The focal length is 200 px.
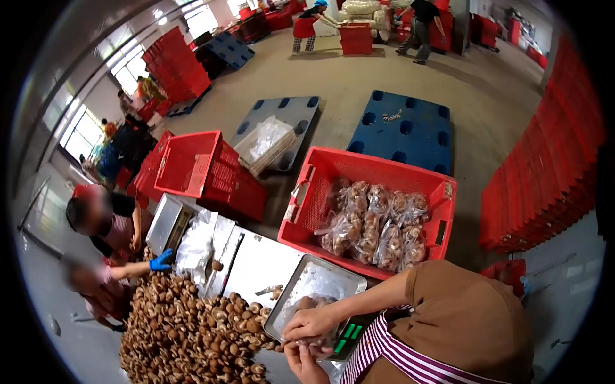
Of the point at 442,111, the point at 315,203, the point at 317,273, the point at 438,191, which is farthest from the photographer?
the point at 442,111

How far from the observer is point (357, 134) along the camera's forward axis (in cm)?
188.3

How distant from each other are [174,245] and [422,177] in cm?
125.6

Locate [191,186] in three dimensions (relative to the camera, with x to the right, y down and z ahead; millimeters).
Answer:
(-1001, -42, 1415)

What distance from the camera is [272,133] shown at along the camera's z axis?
197.1 centimetres

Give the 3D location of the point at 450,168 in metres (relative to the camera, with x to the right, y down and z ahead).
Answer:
(1.290, -0.211, 1.499)

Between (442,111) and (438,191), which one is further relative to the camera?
(442,111)

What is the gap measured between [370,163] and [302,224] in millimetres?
378

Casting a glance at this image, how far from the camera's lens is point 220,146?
1071 mm

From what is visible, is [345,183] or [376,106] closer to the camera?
[345,183]

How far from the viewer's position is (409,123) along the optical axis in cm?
181.9

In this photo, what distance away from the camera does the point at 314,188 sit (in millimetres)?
840

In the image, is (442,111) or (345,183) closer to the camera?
(345,183)

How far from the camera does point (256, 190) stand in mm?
1766

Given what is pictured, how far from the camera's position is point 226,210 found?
131.1cm

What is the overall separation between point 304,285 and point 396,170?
0.570 meters

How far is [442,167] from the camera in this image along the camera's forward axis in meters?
1.500

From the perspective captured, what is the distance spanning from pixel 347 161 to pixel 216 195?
32.05 inches

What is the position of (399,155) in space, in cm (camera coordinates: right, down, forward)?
(79.9, -32.6, 164.9)

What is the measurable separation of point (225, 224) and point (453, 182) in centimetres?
102.4

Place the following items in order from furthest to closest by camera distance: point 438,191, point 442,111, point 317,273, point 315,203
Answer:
point 442,111 → point 315,203 → point 438,191 → point 317,273

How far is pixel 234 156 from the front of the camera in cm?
129.3

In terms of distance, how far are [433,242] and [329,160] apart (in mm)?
550
